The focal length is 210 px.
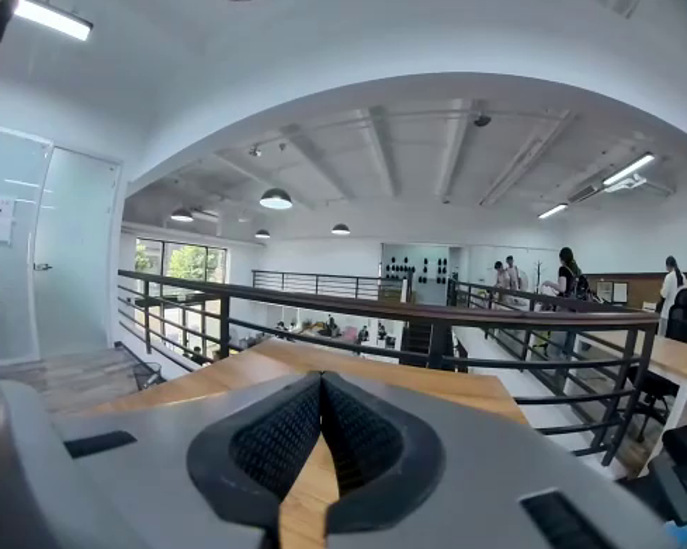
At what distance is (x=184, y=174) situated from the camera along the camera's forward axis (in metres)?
4.191

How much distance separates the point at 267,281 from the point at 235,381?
764.0 centimetres

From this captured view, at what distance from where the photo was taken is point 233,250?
690.6cm

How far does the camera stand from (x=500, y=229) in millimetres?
5746

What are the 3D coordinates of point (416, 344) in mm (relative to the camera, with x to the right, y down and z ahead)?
(1704, 1625, 4703)

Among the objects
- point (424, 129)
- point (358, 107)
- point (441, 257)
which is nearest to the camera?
point (358, 107)

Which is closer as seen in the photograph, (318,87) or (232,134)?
(318,87)

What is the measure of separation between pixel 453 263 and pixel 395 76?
693.9 cm

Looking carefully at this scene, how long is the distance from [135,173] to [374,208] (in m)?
6.205

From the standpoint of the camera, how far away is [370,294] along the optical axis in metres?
7.245

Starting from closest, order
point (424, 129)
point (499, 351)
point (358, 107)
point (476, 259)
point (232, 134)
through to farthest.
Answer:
1. point (358, 107)
2. point (232, 134)
3. point (499, 351)
4. point (424, 129)
5. point (476, 259)

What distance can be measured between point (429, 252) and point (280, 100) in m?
6.833

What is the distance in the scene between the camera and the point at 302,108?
112.4cm

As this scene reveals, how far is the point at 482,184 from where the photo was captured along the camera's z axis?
193.13 inches

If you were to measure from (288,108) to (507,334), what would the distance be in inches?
140.32

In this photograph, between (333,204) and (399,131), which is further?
(333,204)

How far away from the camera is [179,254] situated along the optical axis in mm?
5560

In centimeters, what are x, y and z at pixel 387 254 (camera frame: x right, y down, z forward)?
(153.8, -68.5, 736.3)

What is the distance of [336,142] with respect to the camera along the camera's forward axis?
3.910m

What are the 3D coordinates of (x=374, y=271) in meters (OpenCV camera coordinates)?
(1.032, -0.090, 7.005)

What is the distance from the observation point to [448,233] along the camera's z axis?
6.272m

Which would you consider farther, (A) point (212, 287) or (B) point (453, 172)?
(B) point (453, 172)

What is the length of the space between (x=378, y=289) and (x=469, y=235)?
342.2 cm
